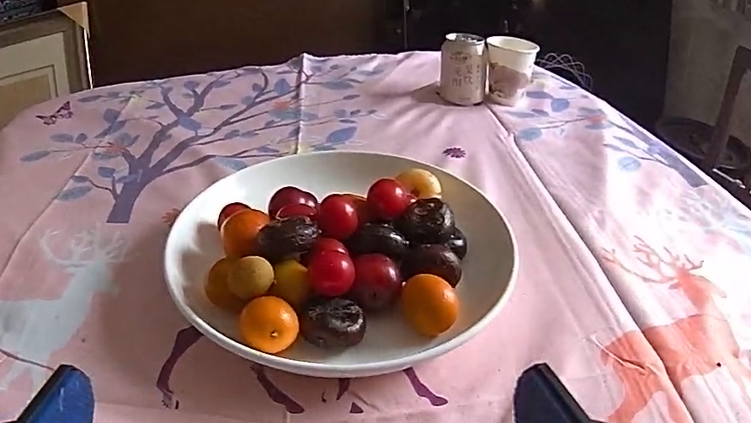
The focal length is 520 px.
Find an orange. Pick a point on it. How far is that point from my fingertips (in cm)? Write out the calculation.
Where the fingertips would meet: pixel (302, 362), depth ≈ 13.1 cm
Orange: pixel (269, 324), depth ≈ 30.0 cm
Ahead = object depth − fingertip depth = 30.0 − 13.1 = 16.9 cm
Right of the fingertips ≈ -1.9 cm
Down from the fingertips ≈ 2.2 cm
Total distance = √(ahead² + right² + down²) = √(16.9² + (-1.9)² + 2.2²) = 17.1 cm
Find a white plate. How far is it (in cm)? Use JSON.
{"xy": [340, 172], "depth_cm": 47.7}
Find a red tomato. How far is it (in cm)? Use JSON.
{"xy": [340, 217], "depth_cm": 35.7}
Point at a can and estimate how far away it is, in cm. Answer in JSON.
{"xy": [461, 50], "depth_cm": 63.9}
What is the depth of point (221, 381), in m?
0.31
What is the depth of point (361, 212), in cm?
37.8
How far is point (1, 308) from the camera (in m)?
0.37
